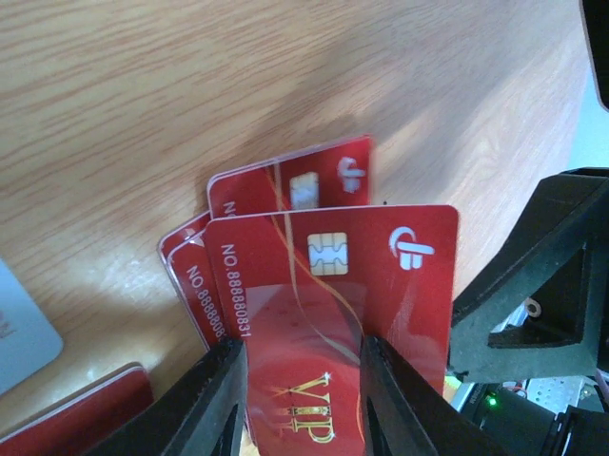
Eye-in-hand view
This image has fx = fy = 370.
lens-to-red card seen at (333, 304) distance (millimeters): 88
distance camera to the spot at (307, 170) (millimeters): 99
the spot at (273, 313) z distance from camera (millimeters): 90
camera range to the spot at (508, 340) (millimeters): 109
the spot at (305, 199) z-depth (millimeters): 101
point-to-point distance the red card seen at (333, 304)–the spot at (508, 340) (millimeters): 59
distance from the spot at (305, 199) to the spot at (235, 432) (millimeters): 60
